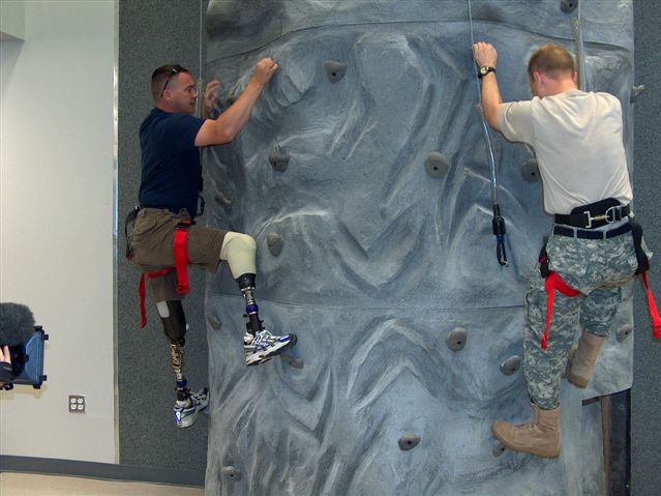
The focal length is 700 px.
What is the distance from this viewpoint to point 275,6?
8.93 ft

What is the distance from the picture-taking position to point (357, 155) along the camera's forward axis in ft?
8.51

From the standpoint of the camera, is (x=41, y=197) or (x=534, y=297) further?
(x=41, y=197)

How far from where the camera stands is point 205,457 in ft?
13.2

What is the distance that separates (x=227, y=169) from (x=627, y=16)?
178 centimetres

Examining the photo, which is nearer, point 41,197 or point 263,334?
point 263,334

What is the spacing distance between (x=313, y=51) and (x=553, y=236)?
3.66ft

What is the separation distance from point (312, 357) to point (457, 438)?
616 mm

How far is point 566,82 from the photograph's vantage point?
239 cm

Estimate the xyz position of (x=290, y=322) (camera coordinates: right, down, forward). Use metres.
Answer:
(-0.16, 0.29, 2.71)

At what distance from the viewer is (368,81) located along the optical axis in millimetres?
2558

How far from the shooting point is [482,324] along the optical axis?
2.58 metres

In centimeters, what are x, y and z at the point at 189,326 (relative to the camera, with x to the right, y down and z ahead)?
(-81, 45, 400)

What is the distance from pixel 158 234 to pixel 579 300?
1695mm

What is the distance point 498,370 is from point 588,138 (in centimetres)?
90

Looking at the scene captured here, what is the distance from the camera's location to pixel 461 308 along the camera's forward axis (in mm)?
2562

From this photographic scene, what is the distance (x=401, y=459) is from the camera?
8.36ft

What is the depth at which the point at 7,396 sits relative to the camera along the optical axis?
4.24 m

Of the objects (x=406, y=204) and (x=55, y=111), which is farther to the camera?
(x=55, y=111)

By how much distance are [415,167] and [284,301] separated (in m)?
0.73

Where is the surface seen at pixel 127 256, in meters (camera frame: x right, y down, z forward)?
(-0.92, 0.04, 3.16)
